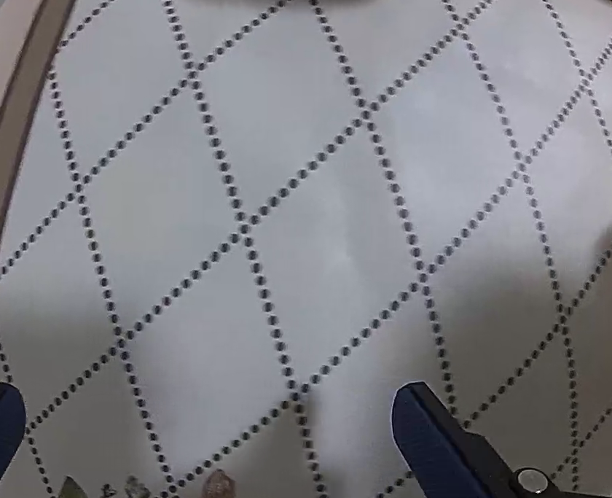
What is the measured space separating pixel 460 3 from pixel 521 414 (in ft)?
0.565

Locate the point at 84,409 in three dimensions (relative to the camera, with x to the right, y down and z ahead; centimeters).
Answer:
(-8.5, 6.5, 15.3)

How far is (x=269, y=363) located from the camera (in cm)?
15.7

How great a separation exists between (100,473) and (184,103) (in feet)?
0.503

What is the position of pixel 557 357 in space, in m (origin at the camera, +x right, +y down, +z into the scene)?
(0.108, 0.043, 0.163)

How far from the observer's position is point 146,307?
0.514ft

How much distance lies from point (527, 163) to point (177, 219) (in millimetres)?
142

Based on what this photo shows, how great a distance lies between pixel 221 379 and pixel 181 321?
0.026 m

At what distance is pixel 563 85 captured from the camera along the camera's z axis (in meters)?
0.169

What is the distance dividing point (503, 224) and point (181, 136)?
129mm

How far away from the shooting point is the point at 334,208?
0.161 meters

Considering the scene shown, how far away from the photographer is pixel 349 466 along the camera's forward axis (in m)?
0.157

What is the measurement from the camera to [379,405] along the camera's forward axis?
0.521ft

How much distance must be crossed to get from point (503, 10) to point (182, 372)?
0.677ft

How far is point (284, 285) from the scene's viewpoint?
15.9 cm

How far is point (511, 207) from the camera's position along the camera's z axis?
165mm

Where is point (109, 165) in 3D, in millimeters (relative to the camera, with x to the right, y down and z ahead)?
(-75, -33, 158)

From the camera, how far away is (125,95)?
0.160 metres
